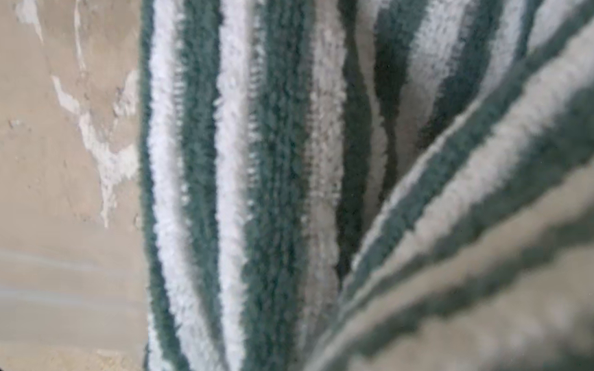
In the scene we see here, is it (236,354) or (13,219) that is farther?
(13,219)

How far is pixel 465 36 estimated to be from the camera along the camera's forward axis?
9.3cm

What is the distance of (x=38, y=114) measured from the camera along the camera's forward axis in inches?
8.90

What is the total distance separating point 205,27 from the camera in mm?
92

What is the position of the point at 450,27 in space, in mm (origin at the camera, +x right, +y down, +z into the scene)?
(33, -31, 94)

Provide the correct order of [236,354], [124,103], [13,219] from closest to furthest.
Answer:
[236,354] → [124,103] → [13,219]

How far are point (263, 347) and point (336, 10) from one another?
6.4 cm

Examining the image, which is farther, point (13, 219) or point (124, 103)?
point (13, 219)

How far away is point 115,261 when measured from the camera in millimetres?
216

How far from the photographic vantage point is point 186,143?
0.313 feet

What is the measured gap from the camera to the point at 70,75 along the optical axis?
0.695 ft

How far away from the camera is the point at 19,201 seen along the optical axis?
0.24 meters

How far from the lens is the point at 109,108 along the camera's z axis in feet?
0.67

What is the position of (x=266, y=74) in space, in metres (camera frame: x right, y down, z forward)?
(-0.005, -0.020, 0.090)

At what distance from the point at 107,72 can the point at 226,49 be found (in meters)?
0.13

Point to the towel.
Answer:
(315, 62)

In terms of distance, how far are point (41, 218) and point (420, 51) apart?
208 millimetres
